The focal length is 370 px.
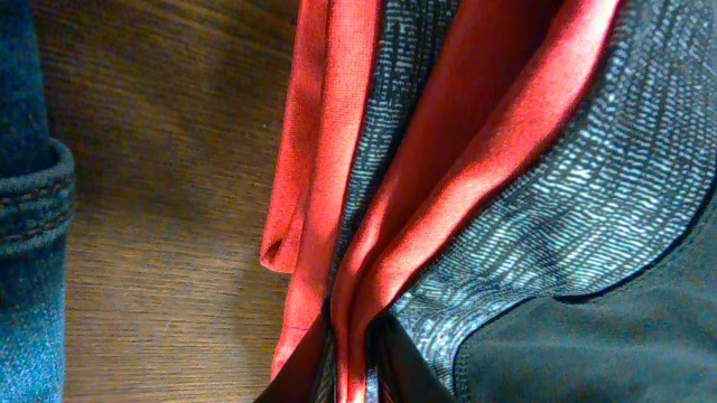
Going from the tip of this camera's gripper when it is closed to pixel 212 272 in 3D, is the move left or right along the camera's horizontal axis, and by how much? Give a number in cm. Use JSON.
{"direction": "left", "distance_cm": 3.8}

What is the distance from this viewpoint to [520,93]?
0.249 feet

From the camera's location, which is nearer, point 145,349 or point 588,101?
point 588,101

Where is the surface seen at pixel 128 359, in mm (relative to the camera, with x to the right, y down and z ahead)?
(-64, 44, 100)

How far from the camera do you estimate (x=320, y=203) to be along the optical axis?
3.17 inches

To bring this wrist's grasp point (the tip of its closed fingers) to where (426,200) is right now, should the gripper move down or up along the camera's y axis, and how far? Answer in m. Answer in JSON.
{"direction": "up", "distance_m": 0.034}

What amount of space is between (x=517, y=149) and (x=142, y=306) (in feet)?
0.330

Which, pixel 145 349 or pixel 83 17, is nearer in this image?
pixel 83 17

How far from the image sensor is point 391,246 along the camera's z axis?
0.084 m

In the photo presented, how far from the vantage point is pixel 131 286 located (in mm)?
91

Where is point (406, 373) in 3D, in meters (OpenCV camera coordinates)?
(0.008, 0.029, 0.062)

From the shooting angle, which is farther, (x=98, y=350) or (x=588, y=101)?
(x=98, y=350)

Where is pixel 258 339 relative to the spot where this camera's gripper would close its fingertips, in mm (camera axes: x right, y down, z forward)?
(-30, 9, 17)

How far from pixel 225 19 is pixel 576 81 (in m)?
0.073

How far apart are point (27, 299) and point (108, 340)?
0.036m

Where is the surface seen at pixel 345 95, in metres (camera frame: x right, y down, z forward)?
(-0.003, -0.021, 0.073)

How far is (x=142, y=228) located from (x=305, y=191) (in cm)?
4.1

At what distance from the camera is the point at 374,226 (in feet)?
0.271

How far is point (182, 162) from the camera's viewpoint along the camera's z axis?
8.4 cm

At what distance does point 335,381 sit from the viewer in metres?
0.090

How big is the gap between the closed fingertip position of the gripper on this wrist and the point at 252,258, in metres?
0.034

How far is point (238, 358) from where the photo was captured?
113 millimetres

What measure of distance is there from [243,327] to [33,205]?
6.4cm

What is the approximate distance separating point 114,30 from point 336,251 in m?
0.063

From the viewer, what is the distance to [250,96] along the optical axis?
0.083 meters
